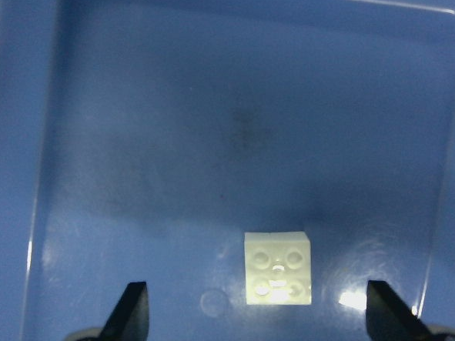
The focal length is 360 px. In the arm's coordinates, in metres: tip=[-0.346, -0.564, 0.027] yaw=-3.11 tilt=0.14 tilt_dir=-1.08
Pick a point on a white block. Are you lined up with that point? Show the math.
White block: pixel (277, 256)
Where the gripper would land: (258, 277)
Gap right in the image: about 0.009 m
Gap up in the image: about 0.010 m
Image right, in the arm's axes = (cos(yaw), sin(yaw)) = (cos(-3.11), sin(-3.11)) = (-1.000, -0.032)
Image up, in the arm's axes = (-sin(yaw), cos(yaw)) = (0.032, -1.000)
Move = gap right * image right + gap up * image up = 0.009 * (-1.000, -0.032) + 0.010 * (0.032, -1.000) = (-0.009, -0.010) m
Goal = tip + move = (-0.346, -0.564) + (-0.009, -0.010) = (-0.355, -0.574) m
Length of the move = sqrt((-0.009)^2 + (-0.010)^2) = 0.013 m
Lined up (within 0.02 m)? 0.013 < 0.02, so yes
